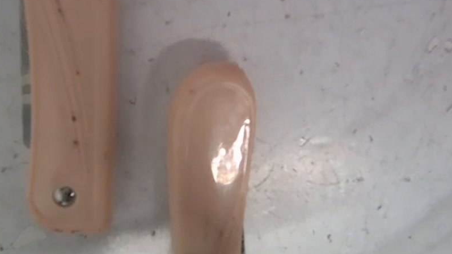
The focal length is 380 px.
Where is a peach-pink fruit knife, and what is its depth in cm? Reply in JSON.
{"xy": [210, 208], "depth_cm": 10.0}
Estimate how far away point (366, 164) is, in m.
0.113
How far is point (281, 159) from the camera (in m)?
0.109
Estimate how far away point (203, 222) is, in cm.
10.2
